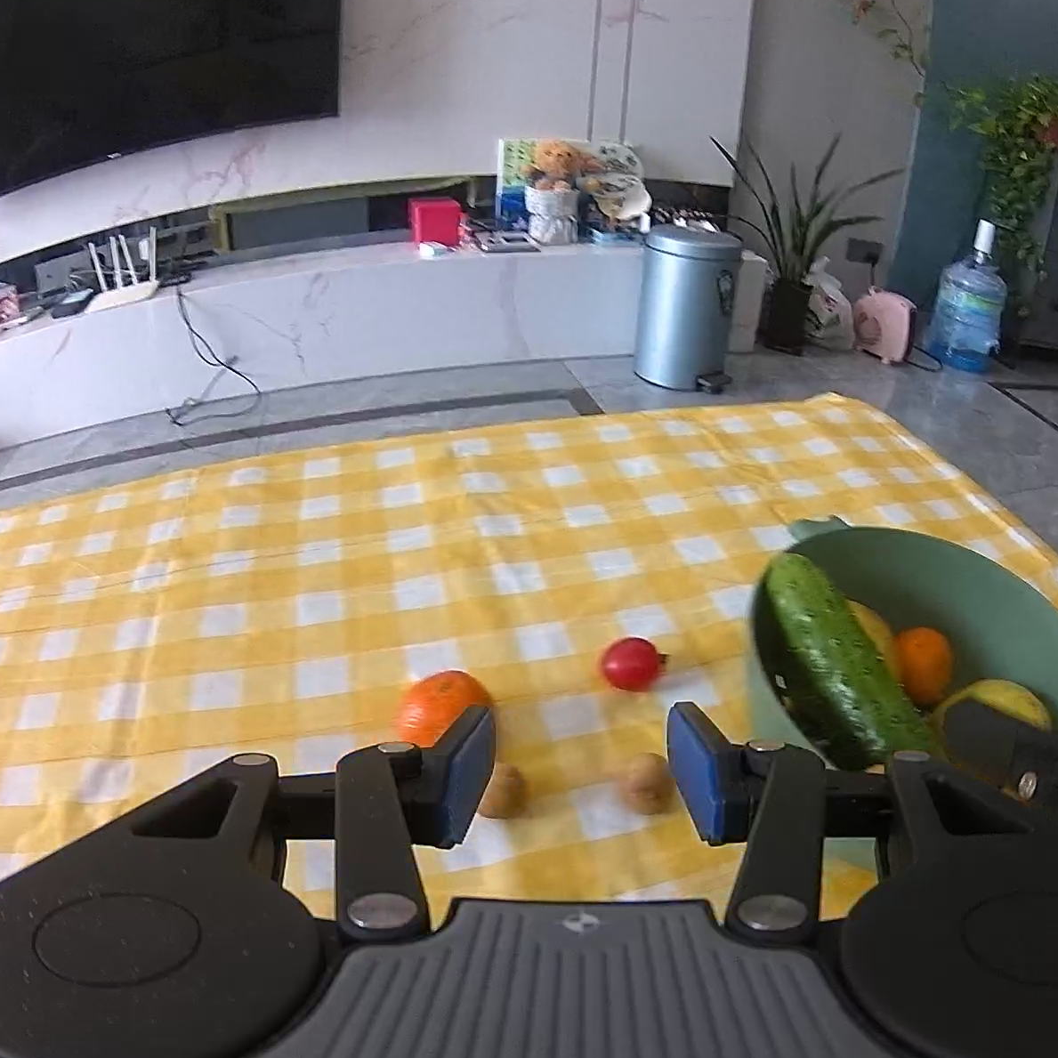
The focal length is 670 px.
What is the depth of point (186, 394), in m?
1.461
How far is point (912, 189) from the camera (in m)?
2.008
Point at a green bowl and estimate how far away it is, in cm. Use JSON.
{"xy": [1013, 579], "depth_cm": 31.5}
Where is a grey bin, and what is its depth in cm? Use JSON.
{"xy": [684, 304], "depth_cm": 153.9}
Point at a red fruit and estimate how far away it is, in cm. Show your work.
Location: (629, 664)
Edge pixels: (611, 687), (651, 642)
Span in pixels = √((651 − 611)² + (687 − 642)²) = 60 px
Real span ≈ 3.1 cm
Distance = focal length × real span ÷ span in pixels = 670 × 3.1 ÷ 60 = 34.6 cm
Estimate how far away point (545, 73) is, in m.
1.479
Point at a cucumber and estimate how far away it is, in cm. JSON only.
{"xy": [834, 668], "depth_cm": 26.3}
